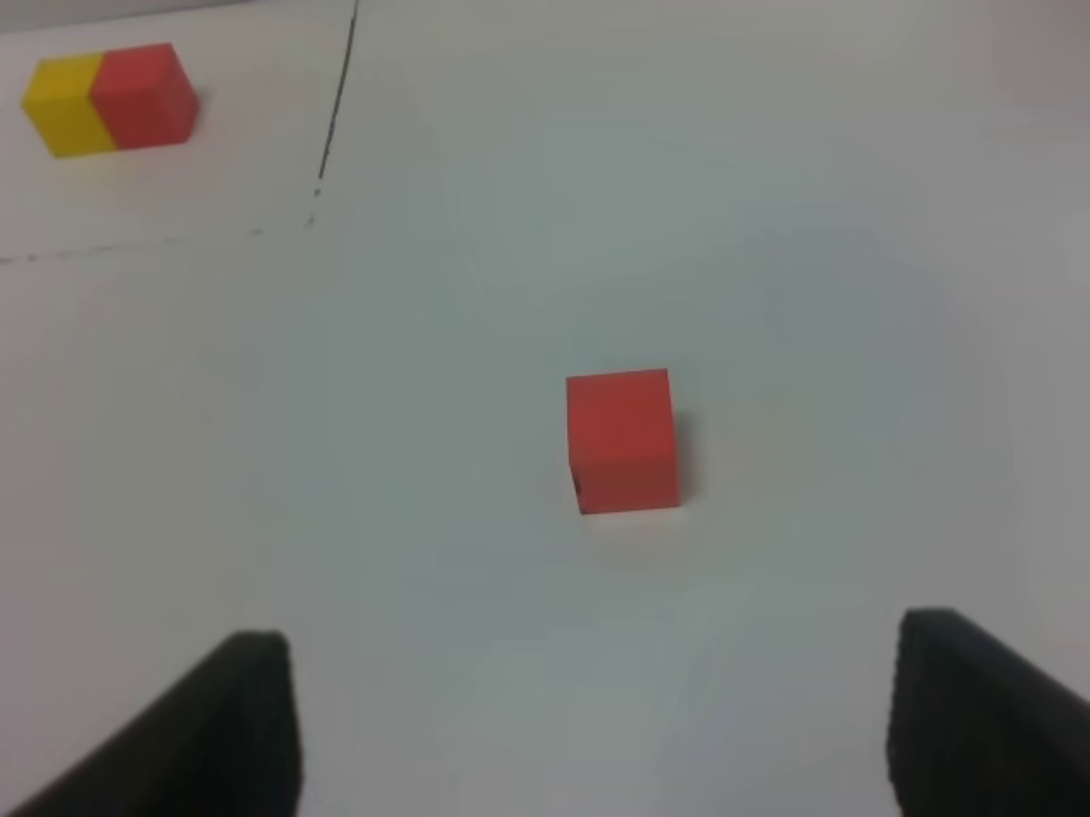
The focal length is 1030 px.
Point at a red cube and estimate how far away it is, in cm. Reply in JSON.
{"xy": [624, 441], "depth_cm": 36.7}
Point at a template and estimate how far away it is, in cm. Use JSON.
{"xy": [109, 99], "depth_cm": 53.5}
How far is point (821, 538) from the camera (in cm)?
37.7
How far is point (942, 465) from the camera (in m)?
0.391
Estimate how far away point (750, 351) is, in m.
0.435
